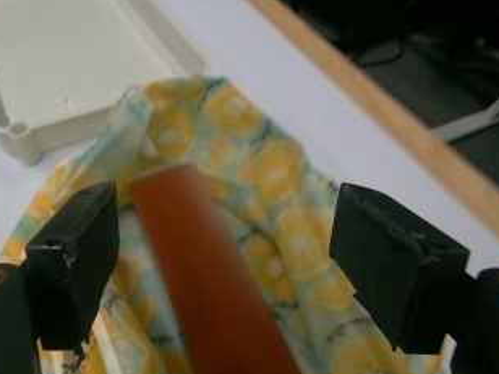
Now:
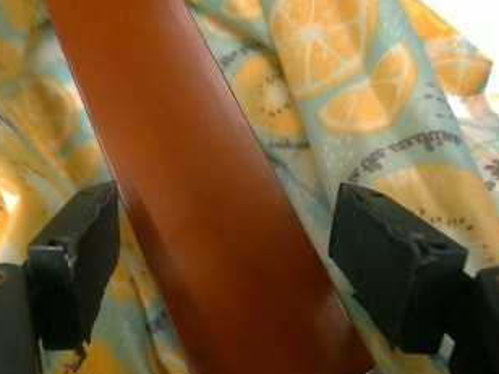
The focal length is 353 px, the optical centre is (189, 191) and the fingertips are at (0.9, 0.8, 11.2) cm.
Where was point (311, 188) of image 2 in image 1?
[303, 337]
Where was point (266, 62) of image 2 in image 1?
[268, 244]
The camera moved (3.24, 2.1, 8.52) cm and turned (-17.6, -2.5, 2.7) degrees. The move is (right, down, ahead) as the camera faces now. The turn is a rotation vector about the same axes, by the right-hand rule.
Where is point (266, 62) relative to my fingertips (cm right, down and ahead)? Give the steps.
Same point in image 1: (268, 244)
Lens distortion: small
Without the rotation = (268, 244) rotated by (17.6, 2.5, -2.7) degrees = (285, 130)
Shift in y = 130 - 62 = 68 px
Pixels from centre = 130 - 191 = -61 px
Depth = (focal length * move down - pixels from centre * move ahead) / shift = (353 * 2.1 - (-61) * 8.52) / 68 = (741.3 - (-519.72)) / 68 = 1261.02 / 68 = 18.5 cm
Right of the camera = (x - centre x) * depth / focal length = (266 - 189) * 18.5 / 353 = 4.0 cm
Down from the camera = (y - centre y) * depth / focal length = (62 - 191) * 18.5 / 353 = -6.8 cm
Offset = (right, down, depth) - fingertips = (4.0, -6.8, 18.5) - (0.9, 0.8, 11.2) = (3.1, -7.6, 7.3) cm
If I closed now, would that point be between the fingertips? no
